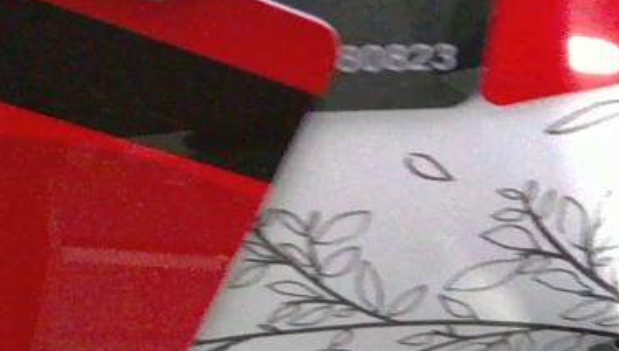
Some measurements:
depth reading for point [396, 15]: 0.065 m
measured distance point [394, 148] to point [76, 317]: 0.040 m
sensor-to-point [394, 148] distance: 0.074 m
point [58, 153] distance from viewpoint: 0.068 m
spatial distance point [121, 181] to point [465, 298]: 0.043 m
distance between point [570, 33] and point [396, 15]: 0.017 m
